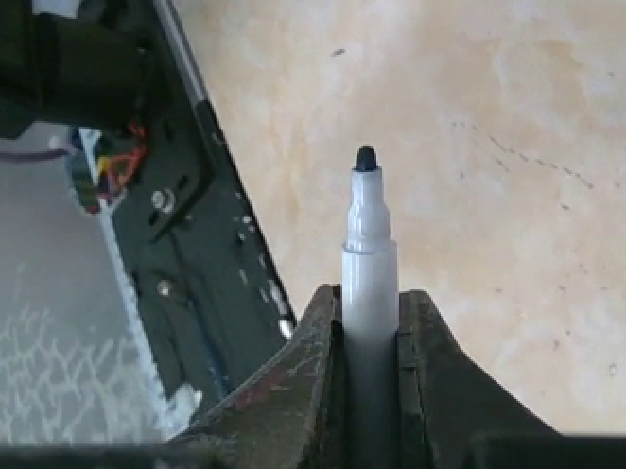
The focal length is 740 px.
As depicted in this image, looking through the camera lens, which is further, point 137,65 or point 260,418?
point 137,65

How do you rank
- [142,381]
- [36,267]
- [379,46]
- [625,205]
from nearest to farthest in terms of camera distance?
[625,205] < [379,46] < [142,381] < [36,267]

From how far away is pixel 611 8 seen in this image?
0.802ft

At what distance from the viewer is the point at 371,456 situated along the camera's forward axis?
0.10 metres

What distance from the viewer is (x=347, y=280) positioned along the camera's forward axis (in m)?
0.12

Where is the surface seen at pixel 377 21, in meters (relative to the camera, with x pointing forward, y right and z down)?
(0.330, 0.029, -0.096)

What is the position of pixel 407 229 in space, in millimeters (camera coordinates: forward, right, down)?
(313, 41, -2)

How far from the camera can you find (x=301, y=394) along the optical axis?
91 mm

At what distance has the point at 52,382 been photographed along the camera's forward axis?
54.8 cm

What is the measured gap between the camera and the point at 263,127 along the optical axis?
1.280ft

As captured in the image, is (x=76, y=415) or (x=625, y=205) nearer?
(x=625, y=205)

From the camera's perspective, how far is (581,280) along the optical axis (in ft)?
0.83

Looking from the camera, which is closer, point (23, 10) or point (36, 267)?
point (23, 10)

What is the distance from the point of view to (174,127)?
0.44 metres

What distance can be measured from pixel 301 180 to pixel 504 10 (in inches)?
5.24

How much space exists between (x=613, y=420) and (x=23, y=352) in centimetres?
46.7

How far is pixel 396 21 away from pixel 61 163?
0.32 meters

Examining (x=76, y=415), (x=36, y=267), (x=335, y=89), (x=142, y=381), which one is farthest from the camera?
(x=36, y=267)

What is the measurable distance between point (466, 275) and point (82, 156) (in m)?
0.34

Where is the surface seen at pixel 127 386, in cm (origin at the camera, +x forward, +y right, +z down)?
(47.0, -11.1, 9.2)

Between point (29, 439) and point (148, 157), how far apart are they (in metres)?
0.25

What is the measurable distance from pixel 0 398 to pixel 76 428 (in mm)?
129

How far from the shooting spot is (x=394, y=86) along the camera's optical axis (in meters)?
0.32
